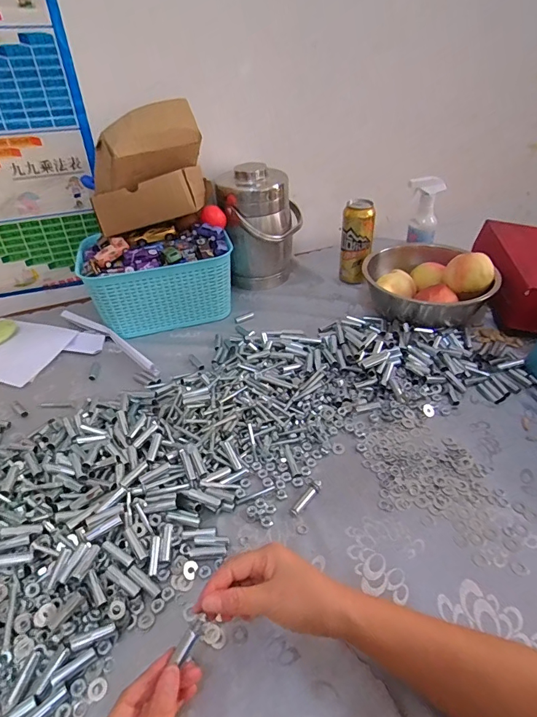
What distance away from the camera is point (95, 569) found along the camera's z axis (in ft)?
1.408

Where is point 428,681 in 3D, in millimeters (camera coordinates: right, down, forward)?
(124, 249, 317)

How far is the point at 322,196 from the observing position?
1.021 meters

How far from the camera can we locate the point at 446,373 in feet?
2.111

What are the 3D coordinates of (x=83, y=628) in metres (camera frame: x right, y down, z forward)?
(-0.180, 0.263, 0.399)

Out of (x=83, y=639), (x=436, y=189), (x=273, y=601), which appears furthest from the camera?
(x=436, y=189)

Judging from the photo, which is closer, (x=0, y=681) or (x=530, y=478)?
(x=0, y=681)

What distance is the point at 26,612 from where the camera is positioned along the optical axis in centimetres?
40.4

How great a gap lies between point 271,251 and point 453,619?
709 millimetres

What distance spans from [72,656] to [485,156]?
56.61 inches

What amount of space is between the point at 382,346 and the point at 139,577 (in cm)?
46.4

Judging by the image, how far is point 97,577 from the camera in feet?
1.386

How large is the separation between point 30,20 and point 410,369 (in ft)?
2.646

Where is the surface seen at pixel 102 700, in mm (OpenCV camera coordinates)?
(-147, 304, 365)

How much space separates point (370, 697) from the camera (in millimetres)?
353

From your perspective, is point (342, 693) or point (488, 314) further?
point (488, 314)

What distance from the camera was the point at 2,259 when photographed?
2.705ft

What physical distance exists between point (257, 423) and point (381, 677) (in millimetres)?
307

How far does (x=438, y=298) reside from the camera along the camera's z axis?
2.371 feet

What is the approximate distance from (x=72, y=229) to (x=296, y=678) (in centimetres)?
84.1

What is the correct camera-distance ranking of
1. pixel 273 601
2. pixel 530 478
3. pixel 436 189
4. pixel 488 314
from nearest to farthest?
pixel 273 601, pixel 530 478, pixel 488 314, pixel 436 189

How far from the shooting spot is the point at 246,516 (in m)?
0.489

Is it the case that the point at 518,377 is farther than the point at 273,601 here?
Yes
